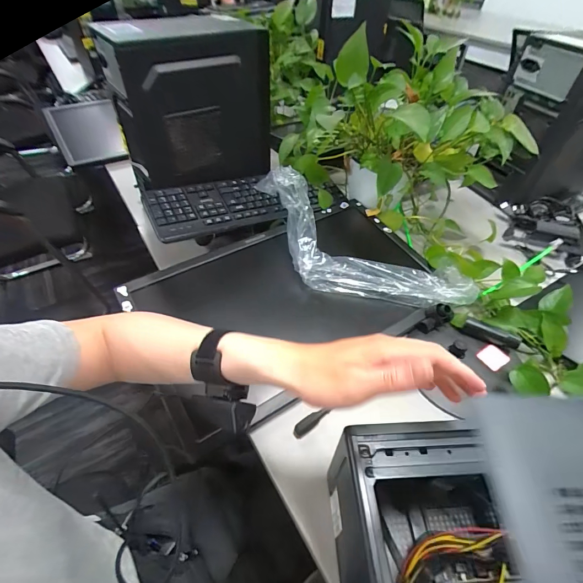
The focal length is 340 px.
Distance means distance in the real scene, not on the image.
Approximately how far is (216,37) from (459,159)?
0.496 metres

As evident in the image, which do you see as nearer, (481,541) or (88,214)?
(481,541)

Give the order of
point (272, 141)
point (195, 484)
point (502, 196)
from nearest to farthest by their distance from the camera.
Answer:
1. point (195, 484)
2. point (502, 196)
3. point (272, 141)

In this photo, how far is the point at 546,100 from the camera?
2.467 ft

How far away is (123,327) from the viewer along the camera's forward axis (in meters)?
0.379

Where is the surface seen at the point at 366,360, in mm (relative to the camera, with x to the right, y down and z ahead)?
(59, 55, 270)

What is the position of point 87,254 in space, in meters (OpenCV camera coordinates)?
(-1.033, -0.186, 1.737)

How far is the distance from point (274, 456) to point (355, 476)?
7.25 inches

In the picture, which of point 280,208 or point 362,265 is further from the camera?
point 280,208

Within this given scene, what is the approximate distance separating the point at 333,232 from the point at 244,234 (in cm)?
21.0

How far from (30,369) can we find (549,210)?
1.047 meters

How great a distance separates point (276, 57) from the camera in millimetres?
1063

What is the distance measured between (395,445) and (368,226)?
57.7 cm

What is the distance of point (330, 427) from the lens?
0.480m

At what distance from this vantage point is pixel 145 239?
0.768 m

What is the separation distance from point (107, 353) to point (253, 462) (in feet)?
1.390

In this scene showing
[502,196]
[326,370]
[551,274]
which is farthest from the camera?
[502,196]

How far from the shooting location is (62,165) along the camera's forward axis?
2.074m

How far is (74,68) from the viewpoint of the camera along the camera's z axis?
1.534 meters

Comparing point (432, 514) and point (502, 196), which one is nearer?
point (432, 514)

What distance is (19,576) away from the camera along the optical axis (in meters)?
0.248

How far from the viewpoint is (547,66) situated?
2.414 ft

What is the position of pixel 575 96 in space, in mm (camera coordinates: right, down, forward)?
(580, -398, 700)
